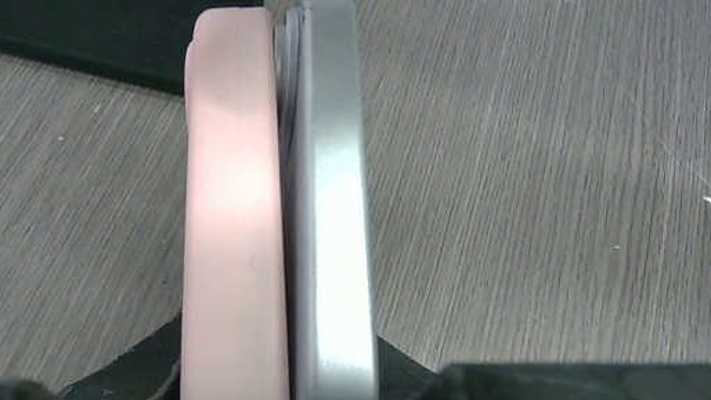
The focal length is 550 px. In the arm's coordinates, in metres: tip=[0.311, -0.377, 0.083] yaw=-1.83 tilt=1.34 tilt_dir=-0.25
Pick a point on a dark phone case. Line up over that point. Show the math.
Dark phone case: at (114, 17)
Spot straight below the gripper: (267, 290)
Error right in the image ≈ -0.078 m
Error up in the image ≈ 0.160 m
Image right, in the arm's axes = (cos(yaw), sin(yaw)) = (cos(-1.83), sin(-1.83)) = (-0.256, -0.967)
Image up, in the arm's axes = (-sin(yaw), cos(yaw)) = (0.967, -0.256)
Move = error right × image right + error up × image up = -0.078 × (-0.256, -0.967) + 0.160 × (0.967, -0.256) = (0.175, 0.034) m
New position = tip + move = (0.311, -0.377) + (0.175, 0.034) = (0.486, -0.343) m
Length of the move = √(0.175² + 0.034²) = 0.178 m
Lined up already (within 0.02 m)? 0.178 ≥ 0.02, so no
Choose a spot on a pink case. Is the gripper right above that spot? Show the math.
Pink case: at (233, 370)
Spot straight below the gripper: (267, 290)
Error right in the image ≈ -0.003 m
Error up in the image ≈ -0.037 m
Image right, in the arm's axes = (cos(yaw), sin(yaw)) = (cos(-1.83), sin(-1.83)) = (-0.256, -0.967)
Image up, in the arm's axes = (-sin(yaw), cos(yaw)) = (0.967, -0.256)
Move = error right × image right + error up × image up = -0.003 × (-0.256, -0.967) + (-0.037) × (0.967, -0.256) = (-0.035, 0.012) m
New position = tip + move = (0.311, -0.377) + (-0.035, 0.012) = (0.276, -0.365) m
Length of the move = √((-0.035)² + 0.012²) = 0.037 m
Lined up (within 0.02 m)? 0.037 ≥ 0.02, so no
